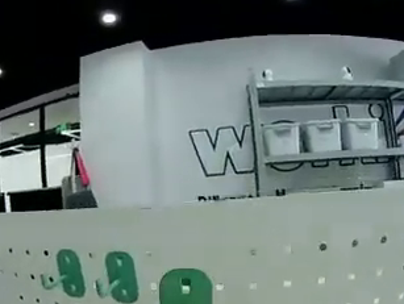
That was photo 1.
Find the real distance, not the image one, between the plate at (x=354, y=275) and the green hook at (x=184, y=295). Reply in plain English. distance from the plate at (x=354, y=275) to the green hook at (x=184, y=295) is roughly 0.5 feet
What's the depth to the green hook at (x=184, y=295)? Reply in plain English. The green hook at (x=184, y=295) is at a depth of 0.4 feet.
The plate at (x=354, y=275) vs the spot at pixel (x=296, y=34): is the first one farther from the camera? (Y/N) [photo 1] N
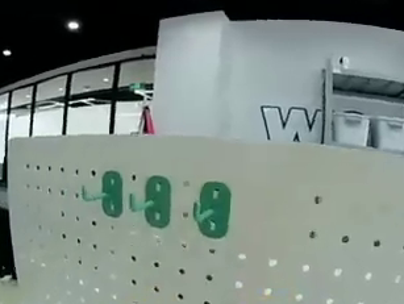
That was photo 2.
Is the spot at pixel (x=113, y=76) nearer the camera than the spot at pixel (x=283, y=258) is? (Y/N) N
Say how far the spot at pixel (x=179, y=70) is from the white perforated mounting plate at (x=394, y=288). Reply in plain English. The Euclidean distance from the spot at pixel (x=179, y=70) to the white perforated mounting plate at (x=394, y=288) measures 8.9 feet.
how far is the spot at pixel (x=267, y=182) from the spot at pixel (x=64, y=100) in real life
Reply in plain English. The spot at pixel (x=267, y=182) lies at a distance from the spot at pixel (x=64, y=100) of about 15.4 feet.
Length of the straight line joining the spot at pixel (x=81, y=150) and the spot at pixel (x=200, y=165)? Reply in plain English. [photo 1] Going straight from the spot at pixel (x=81, y=150) to the spot at pixel (x=200, y=165) covers 3.8 feet.
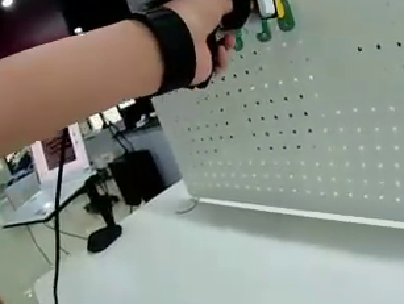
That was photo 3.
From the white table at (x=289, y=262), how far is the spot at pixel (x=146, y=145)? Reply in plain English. The Euclidean distance from the white table at (x=289, y=262) to the spot at pixel (x=146, y=145) measures 8.2 feet.
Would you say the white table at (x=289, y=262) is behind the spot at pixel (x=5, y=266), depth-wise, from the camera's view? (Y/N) N
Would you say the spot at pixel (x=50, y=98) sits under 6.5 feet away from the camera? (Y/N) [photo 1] N
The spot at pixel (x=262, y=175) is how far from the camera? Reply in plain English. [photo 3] Measured from the camera, the spot at pixel (x=262, y=175) is 1.6 feet away.
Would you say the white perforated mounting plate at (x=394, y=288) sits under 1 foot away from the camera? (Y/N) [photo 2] Y
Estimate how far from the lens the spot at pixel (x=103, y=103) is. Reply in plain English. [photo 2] The camera is separated from the spot at pixel (x=103, y=103) by 12.8 feet.
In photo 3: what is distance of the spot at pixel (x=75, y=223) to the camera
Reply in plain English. The distance between the lens and the spot at pixel (x=75, y=223) is 10.3 feet.
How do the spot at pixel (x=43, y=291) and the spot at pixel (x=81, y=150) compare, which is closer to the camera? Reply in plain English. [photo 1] Of the two, the spot at pixel (x=43, y=291) and the spot at pixel (x=81, y=150), the one nearest the camera is the spot at pixel (x=43, y=291).
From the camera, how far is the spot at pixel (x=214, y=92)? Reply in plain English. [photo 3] Looking through the camera, the spot at pixel (x=214, y=92) is about 1.6 feet away.
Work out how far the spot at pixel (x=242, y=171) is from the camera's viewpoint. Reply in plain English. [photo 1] The spot at pixel (x=242, y=171) sits 8.4 feet from the camera.
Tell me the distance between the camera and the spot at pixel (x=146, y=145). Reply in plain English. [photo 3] In camera coordinates, the spot at pixel (x=146, y=145) has a depth of 9.1 feet.
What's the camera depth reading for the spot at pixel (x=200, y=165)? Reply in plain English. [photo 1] Looking through the camera, the spot at pixel (x=200, y=165) is about 8.6 feet away.
